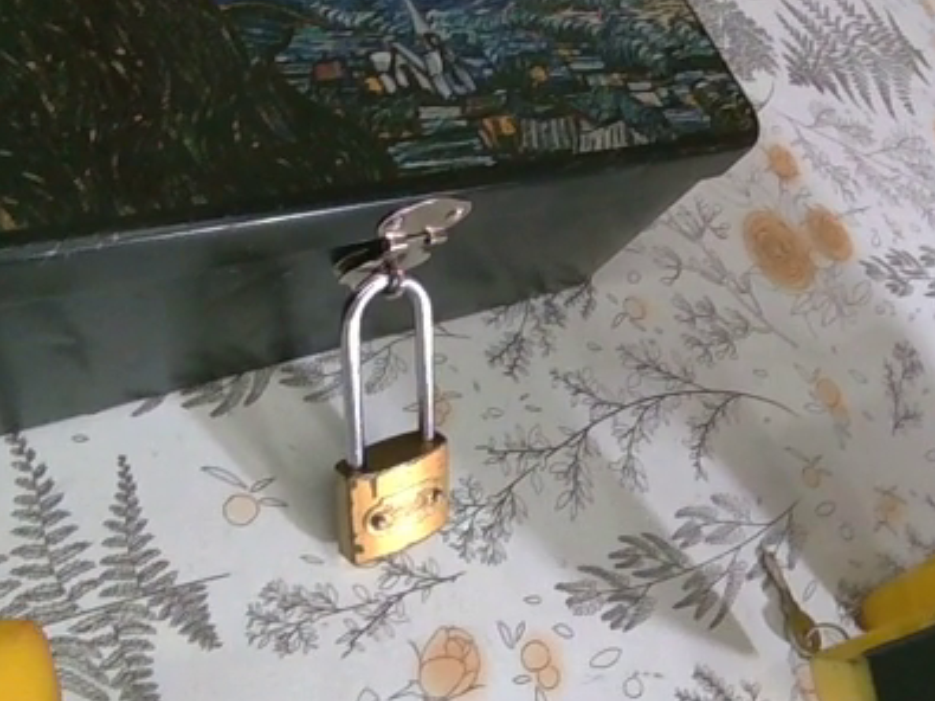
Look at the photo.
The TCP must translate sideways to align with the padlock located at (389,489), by 3 centimetres to the left.
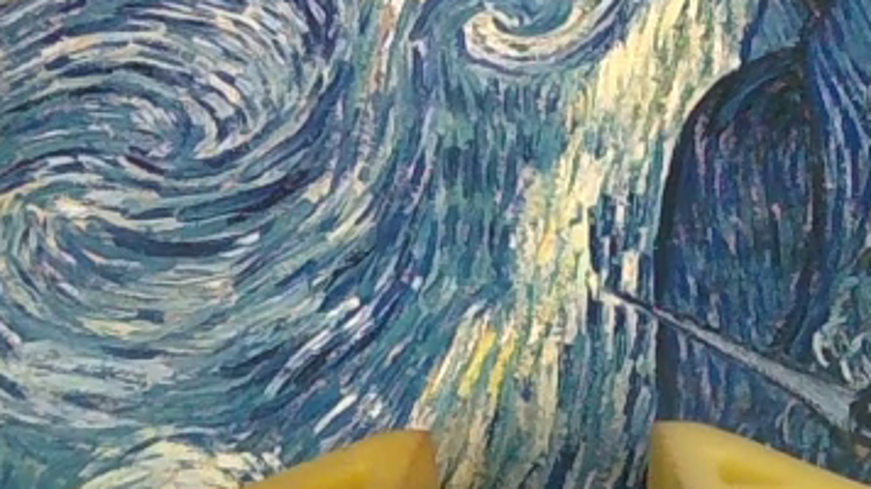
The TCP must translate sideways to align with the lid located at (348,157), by 2 centimetres to the left.
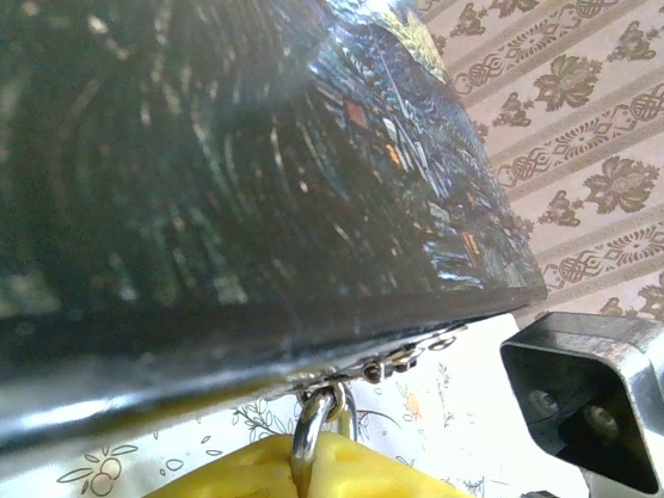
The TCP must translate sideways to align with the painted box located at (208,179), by 1 centimetre to the left.
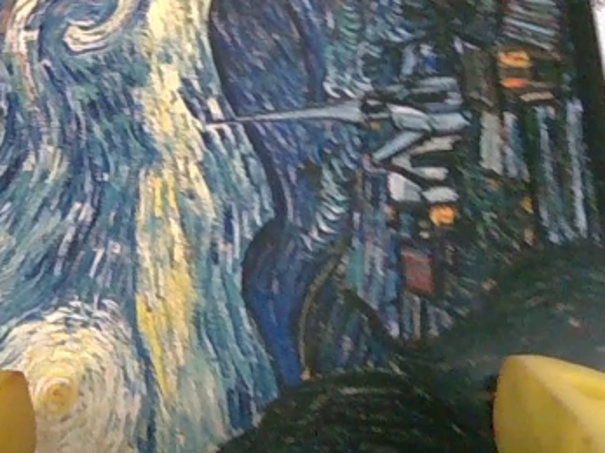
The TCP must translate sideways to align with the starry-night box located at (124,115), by 3 centimetres to the left.
